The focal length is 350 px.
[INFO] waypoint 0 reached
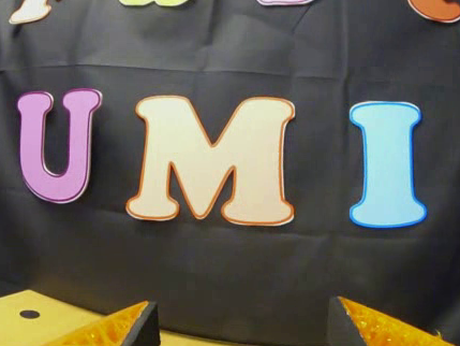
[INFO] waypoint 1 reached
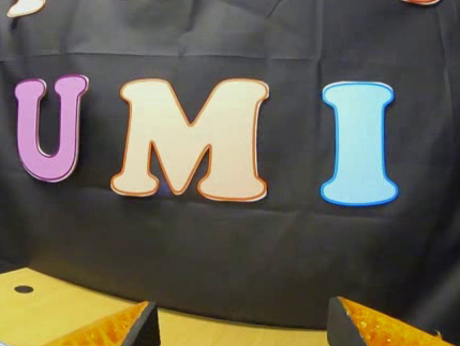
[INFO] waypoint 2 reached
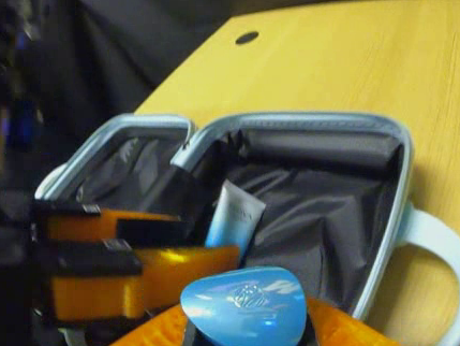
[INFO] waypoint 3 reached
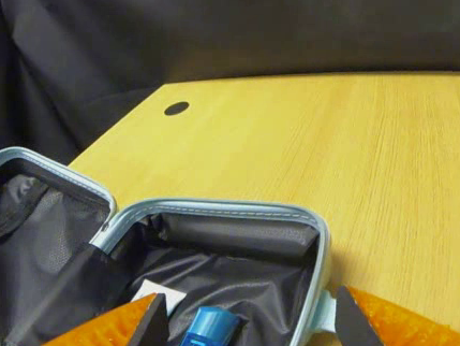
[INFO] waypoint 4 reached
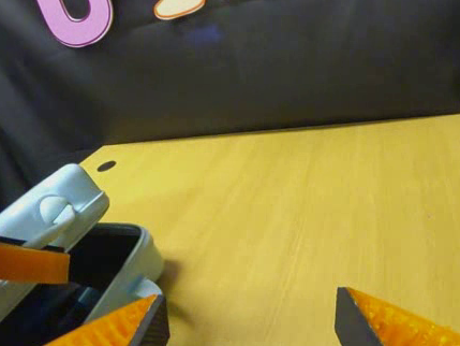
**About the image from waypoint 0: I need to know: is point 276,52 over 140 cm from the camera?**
no

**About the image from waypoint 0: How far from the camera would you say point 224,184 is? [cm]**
Looks like 75.6 cm.

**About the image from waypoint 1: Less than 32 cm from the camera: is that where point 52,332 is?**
no

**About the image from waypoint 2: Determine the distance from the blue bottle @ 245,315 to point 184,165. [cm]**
That's roughly 30.1 cm.

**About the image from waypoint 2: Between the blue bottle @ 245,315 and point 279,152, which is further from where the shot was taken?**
The more distant is point 279,152.

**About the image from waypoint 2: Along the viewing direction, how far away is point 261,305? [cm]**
About 11.6 cm from the camera.

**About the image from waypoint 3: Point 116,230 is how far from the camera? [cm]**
Approximately 36.1 cm.

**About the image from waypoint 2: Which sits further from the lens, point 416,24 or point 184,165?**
Point 416,24 sits farther back.

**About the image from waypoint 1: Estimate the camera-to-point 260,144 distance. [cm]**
77.9 cm, roughly.

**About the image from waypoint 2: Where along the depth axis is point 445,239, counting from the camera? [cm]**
23.2 cm from the camera.

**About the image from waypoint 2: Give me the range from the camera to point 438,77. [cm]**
Around 39.5 cm.

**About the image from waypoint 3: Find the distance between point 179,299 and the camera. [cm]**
Somewhere near 33.1 cm.

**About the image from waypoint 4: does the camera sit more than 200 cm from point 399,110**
no

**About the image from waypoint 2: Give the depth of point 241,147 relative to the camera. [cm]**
Maybe 42.3 cm.

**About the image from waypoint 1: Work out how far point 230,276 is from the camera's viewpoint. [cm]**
Depth: 77.9 cm.

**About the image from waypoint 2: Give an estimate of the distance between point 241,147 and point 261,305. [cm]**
Around 32.0 cm, point to point.

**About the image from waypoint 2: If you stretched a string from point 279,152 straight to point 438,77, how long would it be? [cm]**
The distance is about 25.8 cm.

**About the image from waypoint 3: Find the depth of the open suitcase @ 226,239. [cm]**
Its depth is about 34.1 cm.

